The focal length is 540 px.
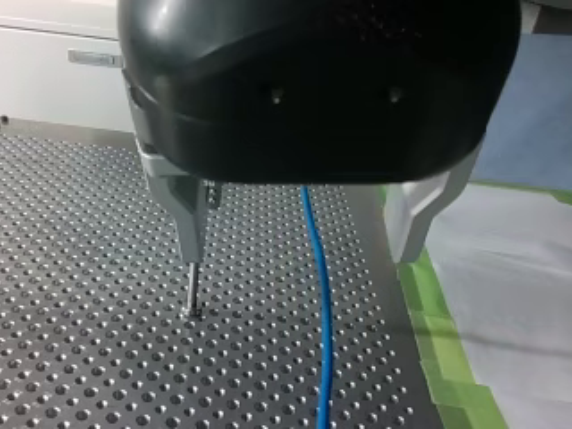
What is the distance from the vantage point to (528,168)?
0.915 m

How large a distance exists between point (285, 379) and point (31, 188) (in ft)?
1.267

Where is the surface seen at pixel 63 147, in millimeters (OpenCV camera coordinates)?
(-299, -90, 719)

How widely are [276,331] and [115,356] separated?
133 millimetres

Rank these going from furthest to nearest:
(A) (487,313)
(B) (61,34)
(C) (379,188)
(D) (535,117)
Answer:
(B) (61,34)
(D) (535,117)
(C) (379,188)
(A) (487,313)

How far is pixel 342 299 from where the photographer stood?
0.519m

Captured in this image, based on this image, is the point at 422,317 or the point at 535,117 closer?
the point at 422,317

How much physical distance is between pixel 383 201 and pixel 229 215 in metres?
0.214

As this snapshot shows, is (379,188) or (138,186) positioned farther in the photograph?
(379,188)

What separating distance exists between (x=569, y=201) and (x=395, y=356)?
51.8 cm

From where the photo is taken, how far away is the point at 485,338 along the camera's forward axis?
500mm

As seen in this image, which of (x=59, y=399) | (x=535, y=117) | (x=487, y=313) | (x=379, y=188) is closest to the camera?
(x=59, y=399)

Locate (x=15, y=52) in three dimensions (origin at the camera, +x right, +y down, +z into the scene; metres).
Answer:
(-0.584, -0.349, 1.158)

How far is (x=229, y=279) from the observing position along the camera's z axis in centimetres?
51.5

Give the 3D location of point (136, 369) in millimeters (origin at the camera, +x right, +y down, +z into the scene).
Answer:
(-111, 115, 397)

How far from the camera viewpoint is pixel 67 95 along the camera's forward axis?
3.956 feet

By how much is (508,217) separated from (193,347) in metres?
0.499

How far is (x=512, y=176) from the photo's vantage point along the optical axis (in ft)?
2.965

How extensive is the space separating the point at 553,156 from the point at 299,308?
2.117ft

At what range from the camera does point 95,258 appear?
0.512 m

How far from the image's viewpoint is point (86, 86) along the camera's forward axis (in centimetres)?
119.6

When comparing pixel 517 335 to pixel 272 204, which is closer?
pixel 517 335

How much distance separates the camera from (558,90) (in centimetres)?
106.3
